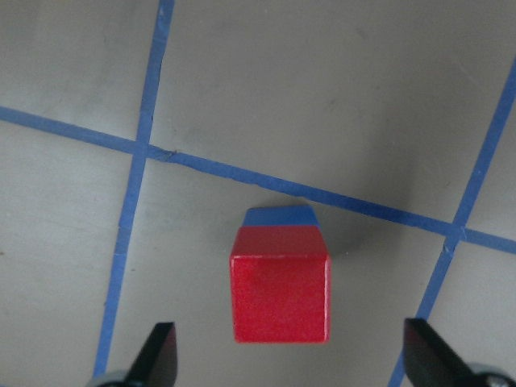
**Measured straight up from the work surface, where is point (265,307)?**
0.098 metres.

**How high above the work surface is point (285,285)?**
0.096 metres.

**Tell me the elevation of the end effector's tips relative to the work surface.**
0.124 metres.

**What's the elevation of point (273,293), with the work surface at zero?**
0.097 metres.

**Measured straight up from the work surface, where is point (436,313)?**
0.000 metres.

